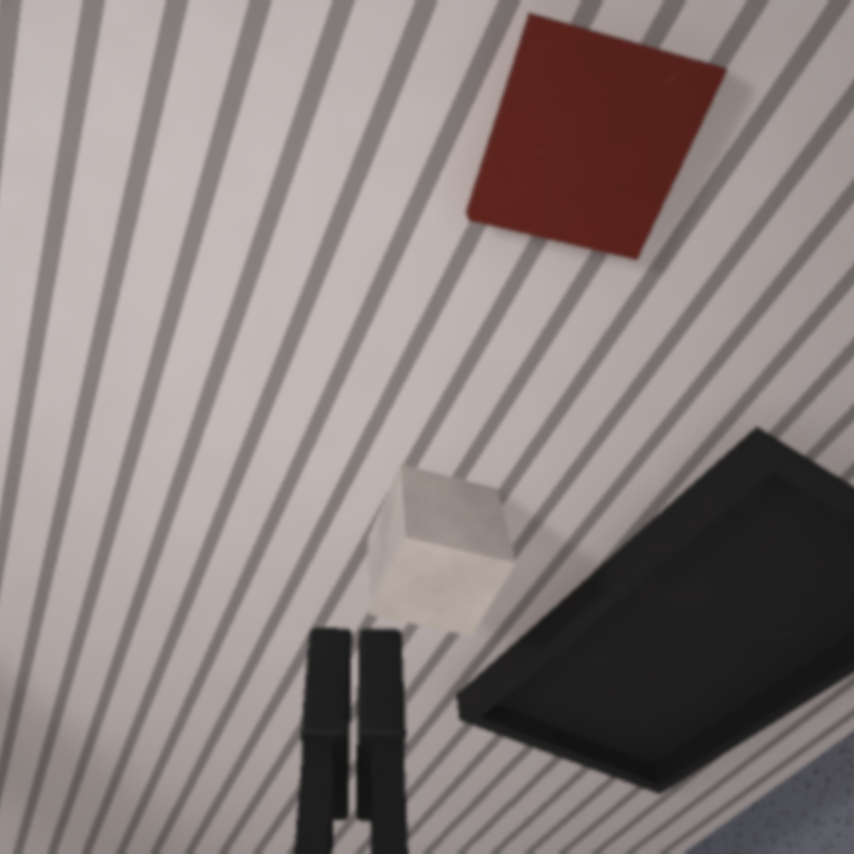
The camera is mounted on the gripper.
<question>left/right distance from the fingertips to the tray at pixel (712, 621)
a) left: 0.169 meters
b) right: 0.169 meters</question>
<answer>b</answer>
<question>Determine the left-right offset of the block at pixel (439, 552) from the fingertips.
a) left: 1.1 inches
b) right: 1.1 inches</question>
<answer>b</answer>
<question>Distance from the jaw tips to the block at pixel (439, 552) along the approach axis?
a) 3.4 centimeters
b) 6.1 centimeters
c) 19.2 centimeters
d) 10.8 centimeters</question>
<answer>d</answer>
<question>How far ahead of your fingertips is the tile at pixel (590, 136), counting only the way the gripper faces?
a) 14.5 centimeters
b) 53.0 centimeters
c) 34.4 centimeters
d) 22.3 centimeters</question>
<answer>a</answer>
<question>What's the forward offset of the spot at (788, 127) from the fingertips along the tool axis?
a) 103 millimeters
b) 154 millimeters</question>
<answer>b</answer>
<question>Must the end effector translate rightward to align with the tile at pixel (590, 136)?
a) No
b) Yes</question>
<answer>b</answer>
